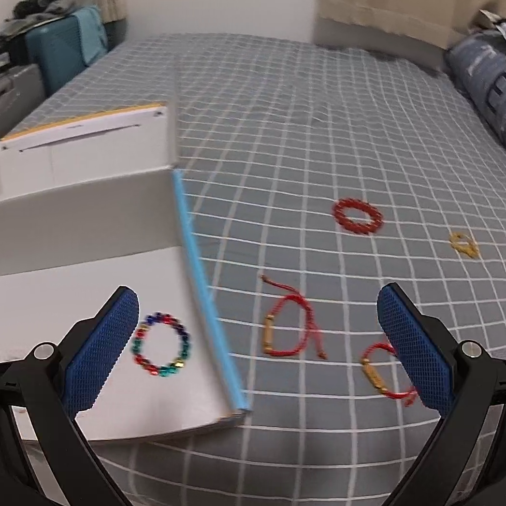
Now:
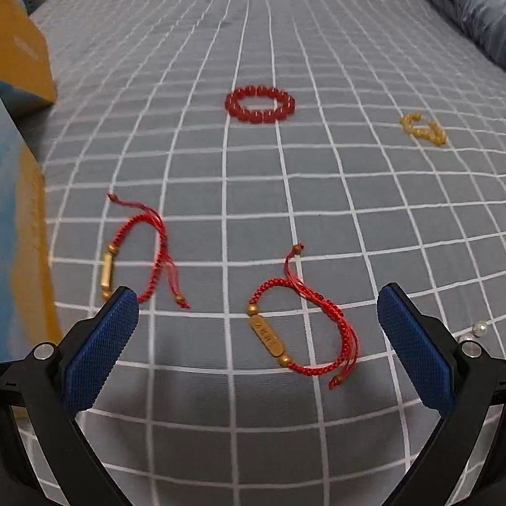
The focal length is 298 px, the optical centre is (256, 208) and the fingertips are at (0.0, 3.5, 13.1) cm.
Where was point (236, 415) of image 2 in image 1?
[355, 422]
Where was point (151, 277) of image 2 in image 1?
[301, 339]
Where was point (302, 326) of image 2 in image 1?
[392, 371]
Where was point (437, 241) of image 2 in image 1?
[466, 325]
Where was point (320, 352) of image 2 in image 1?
[401, 386]
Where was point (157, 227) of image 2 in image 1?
[303, 305]
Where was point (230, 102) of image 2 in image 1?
[337, 211]
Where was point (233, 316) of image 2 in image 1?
[353, 365]
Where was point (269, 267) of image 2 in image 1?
[373, 336]
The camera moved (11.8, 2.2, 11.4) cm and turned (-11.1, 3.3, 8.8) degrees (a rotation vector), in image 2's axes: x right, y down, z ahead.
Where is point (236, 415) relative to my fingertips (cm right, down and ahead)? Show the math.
Same point in image 1: (355, 422)
Lens distortion: too large to triangulate
Depth ≈ 14.0 cm
Right of the camera ≈ -1.2 cm
Down from the camera ≈ 11.9 cm
From the fingertips = (right, down, depth) − fingertips = (-1.2, 11.9, 14.0) − (0.0, 3.5, 13.1) = (-1.2, 8.4, 0.9) cm
Between the fingers? no
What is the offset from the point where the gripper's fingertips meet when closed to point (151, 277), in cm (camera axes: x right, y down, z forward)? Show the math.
Same point in image 1: (301, 339)
Lens distortion: too large to triangulate
Depth ≈ 19.0 cm
Right of the camera ≈ -7.2 cm
Down from the camera ≈ 4.7 cm
From the fingertips = (right, down, depth) − fingertips = (-7.2, 4.7, 19.0) − (0.0, 3.5, 13.1) = (-7.2, 1.2, 5.9) cm
Between the fingers? no
